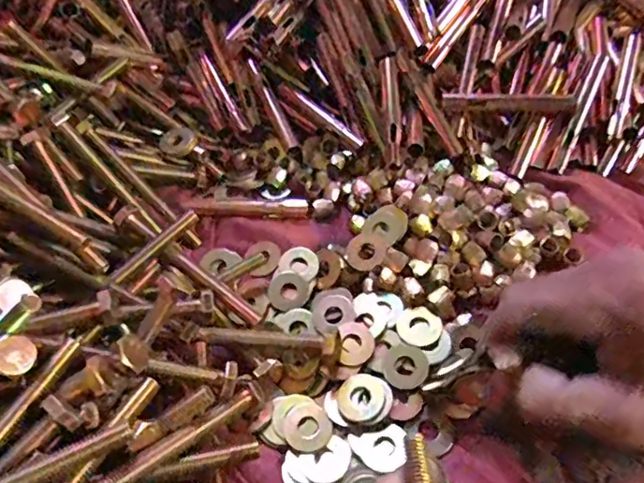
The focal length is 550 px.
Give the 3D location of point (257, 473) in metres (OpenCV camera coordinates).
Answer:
(-0.031, 0.114, 0.271)

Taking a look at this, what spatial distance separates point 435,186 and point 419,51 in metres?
0.101

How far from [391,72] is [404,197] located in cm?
10.2

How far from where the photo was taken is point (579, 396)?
0.227 meters

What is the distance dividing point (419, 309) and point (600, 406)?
107 mm

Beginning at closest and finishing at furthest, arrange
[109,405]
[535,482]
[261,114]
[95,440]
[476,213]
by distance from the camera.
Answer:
[95,440]
[109,405]
[535,482]
[476,213]
[261,114]

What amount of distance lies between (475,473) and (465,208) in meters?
0.155

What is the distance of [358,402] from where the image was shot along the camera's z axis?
0.916ft

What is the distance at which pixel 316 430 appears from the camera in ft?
0.910

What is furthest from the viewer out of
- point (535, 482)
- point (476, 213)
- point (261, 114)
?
point (261, 114)

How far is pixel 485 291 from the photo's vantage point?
31.8cm

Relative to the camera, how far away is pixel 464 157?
375 millimetres

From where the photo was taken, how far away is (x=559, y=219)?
340 mm

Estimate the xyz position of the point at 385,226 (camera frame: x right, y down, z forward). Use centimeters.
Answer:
(3.8, -0.9, 33.3)

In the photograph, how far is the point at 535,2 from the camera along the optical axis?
1.357 feet

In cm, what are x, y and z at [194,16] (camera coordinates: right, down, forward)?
(-9.6, -16.9, 41.4)

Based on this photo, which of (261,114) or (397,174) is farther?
(261,114)

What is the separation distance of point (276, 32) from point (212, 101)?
70 mm

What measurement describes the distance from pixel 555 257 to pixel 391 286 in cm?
10.1

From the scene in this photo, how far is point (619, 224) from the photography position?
1.119 ft

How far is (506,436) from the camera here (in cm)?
27.2

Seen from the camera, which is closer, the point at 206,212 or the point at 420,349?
the point at 420,349

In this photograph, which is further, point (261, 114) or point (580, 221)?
point (261, 114)
